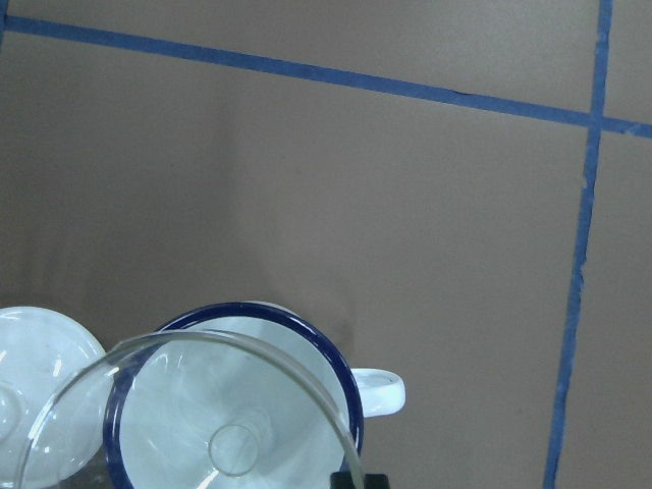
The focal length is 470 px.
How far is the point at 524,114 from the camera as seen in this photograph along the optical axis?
367mm

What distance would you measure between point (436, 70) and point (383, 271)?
0.521ft

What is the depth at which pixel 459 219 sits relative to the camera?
0.357 m

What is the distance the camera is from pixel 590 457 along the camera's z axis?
1.162 ft

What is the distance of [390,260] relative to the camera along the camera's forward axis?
0.350 m

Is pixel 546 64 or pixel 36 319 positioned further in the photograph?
pixel 546 64

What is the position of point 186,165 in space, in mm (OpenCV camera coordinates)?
(-100, -59, 340)

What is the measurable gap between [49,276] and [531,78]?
38.4 cm

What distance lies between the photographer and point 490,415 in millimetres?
351

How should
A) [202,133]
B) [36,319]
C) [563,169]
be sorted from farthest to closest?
[563,169]
[202,133]
[36,319]

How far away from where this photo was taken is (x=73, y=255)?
1.077ft

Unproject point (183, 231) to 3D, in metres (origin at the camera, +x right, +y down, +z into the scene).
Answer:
(-0.101, -0.011, 0.337)

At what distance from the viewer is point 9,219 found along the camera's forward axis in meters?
0.325

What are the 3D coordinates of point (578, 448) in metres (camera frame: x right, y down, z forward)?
(0.189, 0.151, 0.354)

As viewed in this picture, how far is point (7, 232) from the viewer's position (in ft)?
1.066

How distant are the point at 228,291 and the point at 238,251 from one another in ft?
0.098

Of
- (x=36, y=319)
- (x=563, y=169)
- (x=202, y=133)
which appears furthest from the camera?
(x=563, y=169)

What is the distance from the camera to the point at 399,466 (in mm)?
342

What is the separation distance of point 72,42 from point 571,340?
1.398 feet

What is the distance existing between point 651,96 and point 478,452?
12.28 inches

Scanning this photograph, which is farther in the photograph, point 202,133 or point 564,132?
point 564,132

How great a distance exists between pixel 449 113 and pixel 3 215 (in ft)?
1.077
